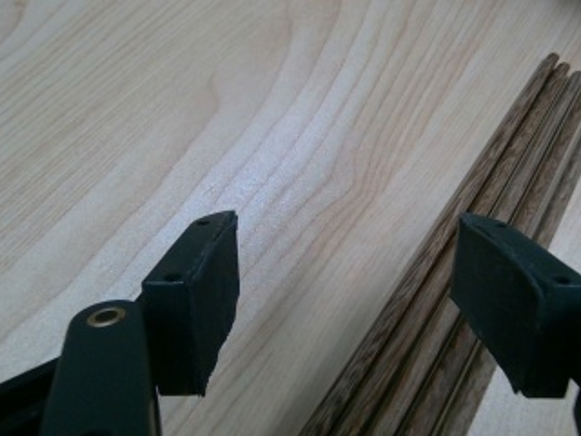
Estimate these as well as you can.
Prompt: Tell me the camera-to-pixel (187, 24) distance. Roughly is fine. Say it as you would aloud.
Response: Eighteen centimetres.

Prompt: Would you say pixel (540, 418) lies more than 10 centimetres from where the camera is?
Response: Yep.

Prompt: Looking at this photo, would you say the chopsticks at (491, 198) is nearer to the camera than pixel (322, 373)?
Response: Nope.

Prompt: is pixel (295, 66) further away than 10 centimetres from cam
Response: Yep.

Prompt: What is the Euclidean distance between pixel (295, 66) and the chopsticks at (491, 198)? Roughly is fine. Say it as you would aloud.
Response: Ten centimetres.

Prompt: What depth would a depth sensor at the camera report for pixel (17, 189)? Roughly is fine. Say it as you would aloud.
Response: Fifteen centimetres.

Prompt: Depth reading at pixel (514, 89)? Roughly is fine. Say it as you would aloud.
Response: Eighteen centimetres.

